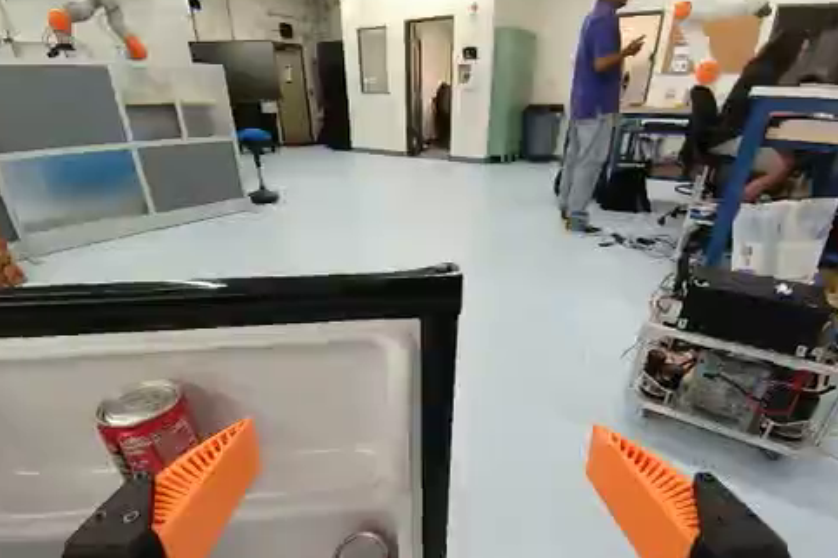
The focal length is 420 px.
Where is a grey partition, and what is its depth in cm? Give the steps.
Position in the image: (47, 166)
Opposite edges: (63, 63), (63, 247)
Size in the image = 247 - 63 = 184 px
Real size ≈ 125.9 cm
Depth = focal length · real size / size in the image = 420 · 125.9 / 184 = 287.4 cm
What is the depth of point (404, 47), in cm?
667.4
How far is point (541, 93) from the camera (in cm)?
645.1
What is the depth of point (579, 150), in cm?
322.3
